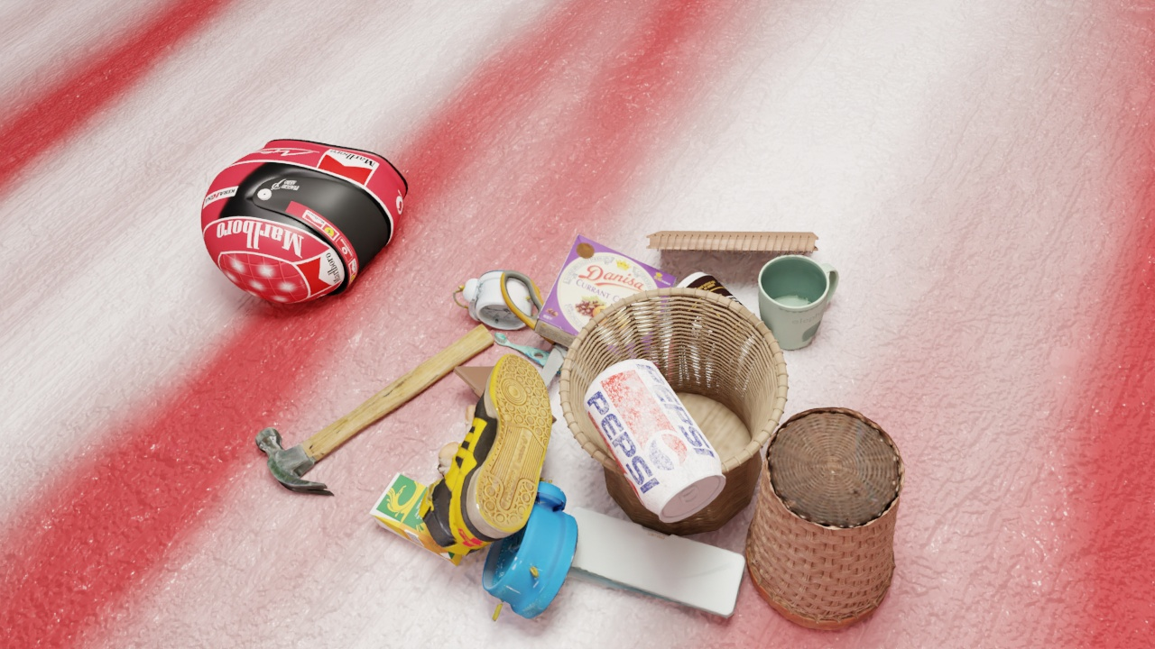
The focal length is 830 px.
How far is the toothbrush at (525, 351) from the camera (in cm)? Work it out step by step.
Opposite edges: (493, 338), (547, 360)
True span parallel to the image plane ≈ 7.8 cm
Span in pixels = sqrt((547 - 493)^2 + (360 - 338)^2) = 58 px
Distance from the camera = focal length * true span / span in pixels = 830 * 7.8 / 58 = 111.6 cm
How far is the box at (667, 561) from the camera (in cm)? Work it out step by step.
Opposite edges: (576, 540), (739, 588)
True span parallel to the image plane ≈ 18.3 cm
Span in pixels = sqrt((739 - 576)^2 + (588 - 540)^2) = 170 px
Distance from the camera = focal length * true span / span in pixels = 830 * 18.3 / 170 = 89.3 cm
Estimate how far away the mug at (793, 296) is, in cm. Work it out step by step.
Opposite edges: (794, 254), (794, 350)
True span parallel to the image plane ≈ 12.0 cm
Span in pixels = 350 - 254 = 96 px
Distance from the camera = focal length * true span / span in pixels = 830 * 12.0 / 96 = 103.8 cm
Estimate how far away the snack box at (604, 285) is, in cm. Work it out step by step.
Opposite edges: (574, 241), (674, 285)
True span parallel to the image plane ≈ 14.2 cm
Span in pixels = sqrt((674 - 574)^2 + (285 - 241)^2) = 109 px
Distance from the camera = focal length * true span / span in pixels = 830 * 14.2 / 109 = 108.1 cm
